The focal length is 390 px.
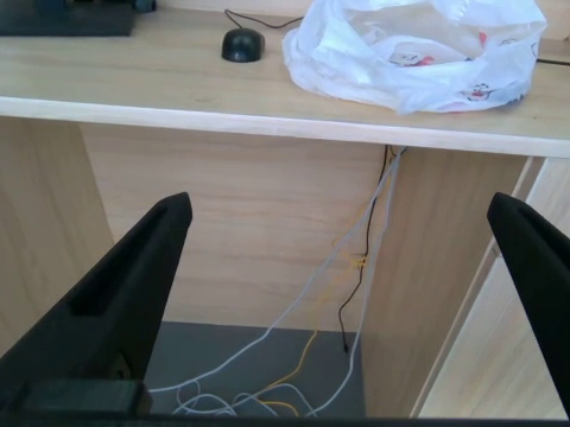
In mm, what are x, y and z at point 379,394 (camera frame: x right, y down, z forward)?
(237, 455, 948)

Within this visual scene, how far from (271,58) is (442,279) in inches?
16.32

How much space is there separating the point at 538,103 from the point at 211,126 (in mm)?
369

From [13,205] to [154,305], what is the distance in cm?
80.1

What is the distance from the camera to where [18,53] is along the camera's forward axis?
0.506 meters

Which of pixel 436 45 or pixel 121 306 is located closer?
pixel 121 306

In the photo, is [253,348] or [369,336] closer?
[369,336]

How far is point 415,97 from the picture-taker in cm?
32.3

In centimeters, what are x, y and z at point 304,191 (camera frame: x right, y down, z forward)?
(5.0, -5.3, 96.0)

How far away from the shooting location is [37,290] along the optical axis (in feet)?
2.727

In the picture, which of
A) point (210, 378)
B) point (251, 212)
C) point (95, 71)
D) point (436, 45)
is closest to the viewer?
point (95, 71)

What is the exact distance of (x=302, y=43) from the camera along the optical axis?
423mm

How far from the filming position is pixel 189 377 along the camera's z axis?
1168mm

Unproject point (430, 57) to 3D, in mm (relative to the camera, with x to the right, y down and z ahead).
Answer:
(188, -201, 489)

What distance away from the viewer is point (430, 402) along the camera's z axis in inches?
24.93

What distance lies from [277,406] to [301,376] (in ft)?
0.351

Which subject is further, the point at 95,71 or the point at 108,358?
the point at 95,71

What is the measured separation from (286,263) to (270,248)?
0.072m

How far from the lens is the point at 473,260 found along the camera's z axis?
490 mm

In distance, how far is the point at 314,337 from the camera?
1233 mm

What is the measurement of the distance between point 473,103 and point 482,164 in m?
0.125

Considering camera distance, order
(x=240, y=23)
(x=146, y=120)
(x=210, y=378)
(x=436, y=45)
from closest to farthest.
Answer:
(x=146, y=120), (x=436, y=45), (x=240, y=23), (x=210, y=378)

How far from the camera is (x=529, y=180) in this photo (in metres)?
0.387
